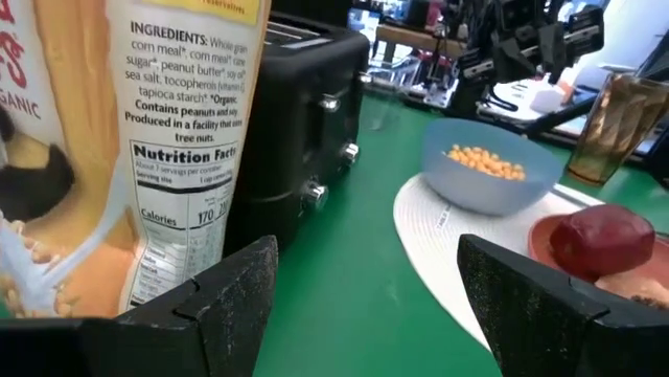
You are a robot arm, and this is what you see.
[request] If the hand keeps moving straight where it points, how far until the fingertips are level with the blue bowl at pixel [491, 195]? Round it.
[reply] 26 centimeters
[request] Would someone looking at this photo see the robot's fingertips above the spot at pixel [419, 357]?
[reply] yes
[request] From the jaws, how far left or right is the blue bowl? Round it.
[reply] right: 16 centimeters
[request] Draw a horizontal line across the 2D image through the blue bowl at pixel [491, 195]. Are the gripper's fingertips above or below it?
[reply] below
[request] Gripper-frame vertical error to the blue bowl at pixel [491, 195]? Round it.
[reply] down: 8 centimeters
